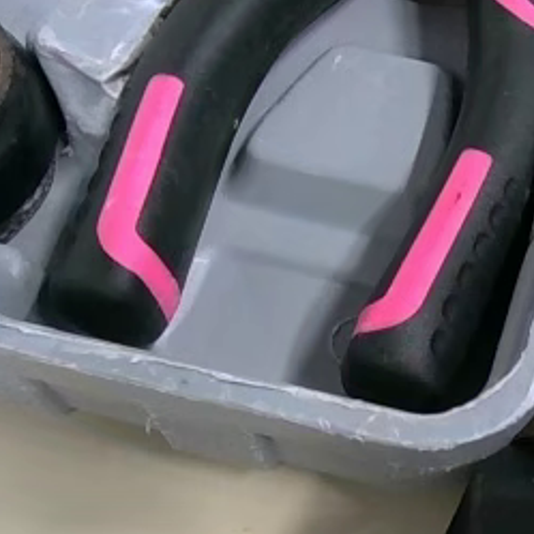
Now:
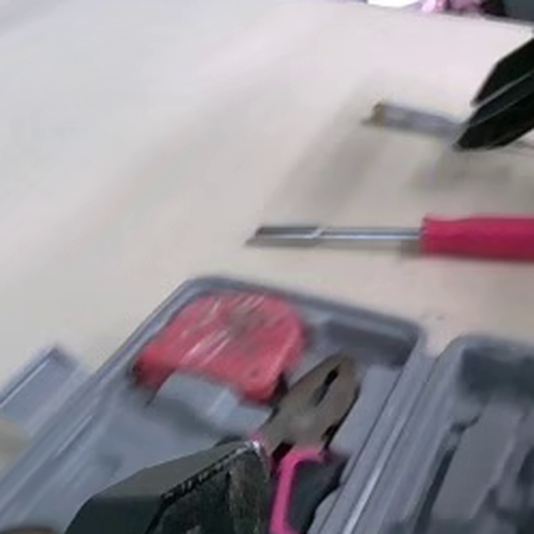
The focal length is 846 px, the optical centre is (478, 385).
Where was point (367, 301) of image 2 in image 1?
out of view
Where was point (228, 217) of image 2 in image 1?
out of view
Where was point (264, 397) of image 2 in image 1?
out of view
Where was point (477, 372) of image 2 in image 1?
out of view
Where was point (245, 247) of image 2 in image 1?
out of view
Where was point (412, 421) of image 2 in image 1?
out of view
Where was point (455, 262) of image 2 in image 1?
out of view
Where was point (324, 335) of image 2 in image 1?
out of view
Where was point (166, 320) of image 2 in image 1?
out of view
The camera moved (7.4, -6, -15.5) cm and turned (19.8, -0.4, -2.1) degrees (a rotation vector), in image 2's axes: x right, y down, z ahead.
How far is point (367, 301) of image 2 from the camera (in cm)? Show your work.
In image 1: out of view, so can't triangulate
Depth by eye ≈ 41.5 cm
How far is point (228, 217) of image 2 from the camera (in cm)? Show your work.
In image 1: out of view, so can't triangulate
Depth by eye ≈ 47.1 cm
